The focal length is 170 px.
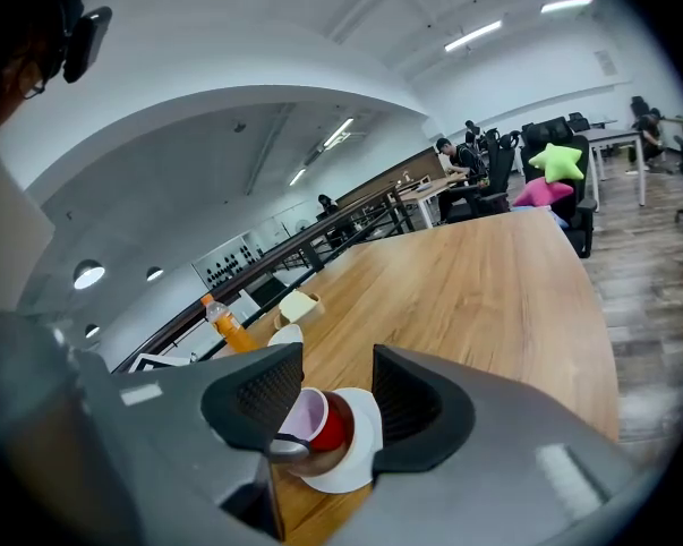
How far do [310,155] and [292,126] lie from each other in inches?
67.48

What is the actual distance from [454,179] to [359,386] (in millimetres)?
2245

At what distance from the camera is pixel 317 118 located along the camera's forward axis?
3317 millimetres

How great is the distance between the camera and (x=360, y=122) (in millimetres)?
4145

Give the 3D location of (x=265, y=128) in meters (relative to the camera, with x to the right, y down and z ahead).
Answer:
(-1.674, -3.197, 2.869)

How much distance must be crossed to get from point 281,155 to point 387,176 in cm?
344.8

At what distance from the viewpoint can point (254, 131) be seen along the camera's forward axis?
277.4 cm

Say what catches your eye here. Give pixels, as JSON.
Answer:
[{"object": "cup", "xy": [322, 421]}]

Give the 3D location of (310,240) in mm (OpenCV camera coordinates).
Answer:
(-196, -207, 1070)

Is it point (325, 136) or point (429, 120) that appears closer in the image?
point (429, 120)

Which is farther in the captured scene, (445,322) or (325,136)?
(325,136)

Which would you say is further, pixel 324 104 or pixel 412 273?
pixel 324 104

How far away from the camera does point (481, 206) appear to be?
45.92 inches

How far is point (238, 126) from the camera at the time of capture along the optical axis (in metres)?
1.743

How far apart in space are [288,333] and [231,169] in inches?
204.30

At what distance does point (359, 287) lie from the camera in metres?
0.582

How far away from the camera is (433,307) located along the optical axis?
0.335m

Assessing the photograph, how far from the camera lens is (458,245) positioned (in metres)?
0.481
